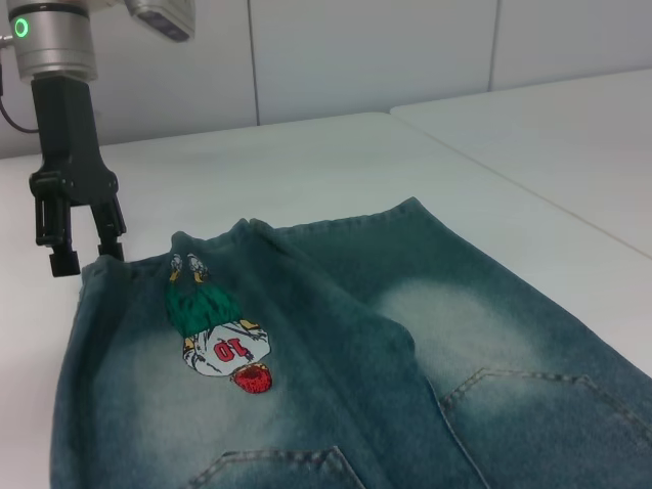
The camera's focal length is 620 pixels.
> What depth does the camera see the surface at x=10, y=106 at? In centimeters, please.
Roughly 75.2 centimeters
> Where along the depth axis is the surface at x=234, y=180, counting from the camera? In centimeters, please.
Roughly 69.5 centimeters
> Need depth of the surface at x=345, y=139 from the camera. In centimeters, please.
Roughly 81.4 centimeters
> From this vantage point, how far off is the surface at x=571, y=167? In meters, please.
Roughly 0.709 meters
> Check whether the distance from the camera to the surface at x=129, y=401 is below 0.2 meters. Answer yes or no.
No
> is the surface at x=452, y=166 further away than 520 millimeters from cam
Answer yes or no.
Yes
